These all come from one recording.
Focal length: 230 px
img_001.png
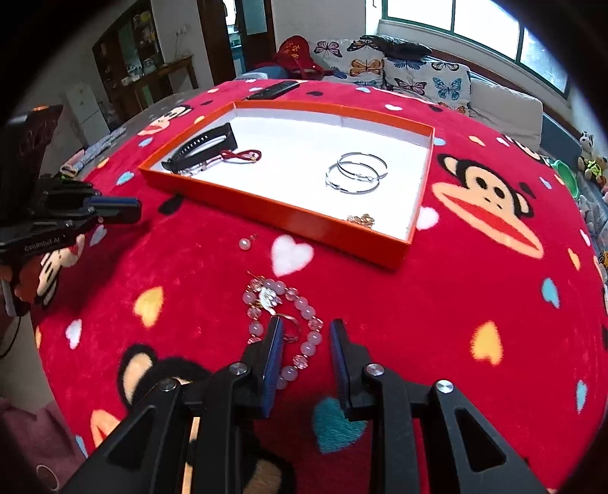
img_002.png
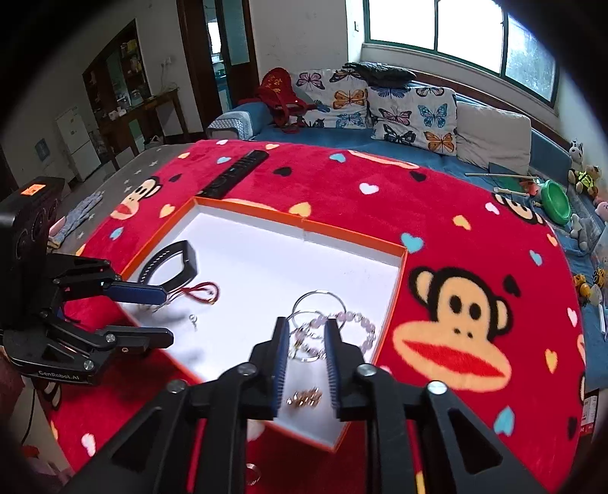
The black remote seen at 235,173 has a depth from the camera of 0.360 m.
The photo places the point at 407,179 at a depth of 0.344 m.
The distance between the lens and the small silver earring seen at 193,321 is 0.214 m.
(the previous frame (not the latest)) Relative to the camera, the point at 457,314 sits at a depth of 0.124 m.
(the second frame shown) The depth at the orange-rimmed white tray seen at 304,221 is 0.252 m.
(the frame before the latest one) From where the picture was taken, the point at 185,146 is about 0.248 m away.
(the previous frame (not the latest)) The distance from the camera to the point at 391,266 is 0.139 m.
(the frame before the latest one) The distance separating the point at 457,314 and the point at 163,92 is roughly 3.596 m.
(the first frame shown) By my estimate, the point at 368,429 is 0.096 m from the camera.
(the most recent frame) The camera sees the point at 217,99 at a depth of 2.059 m.
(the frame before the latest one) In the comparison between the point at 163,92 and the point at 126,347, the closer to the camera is the point at 126,347.
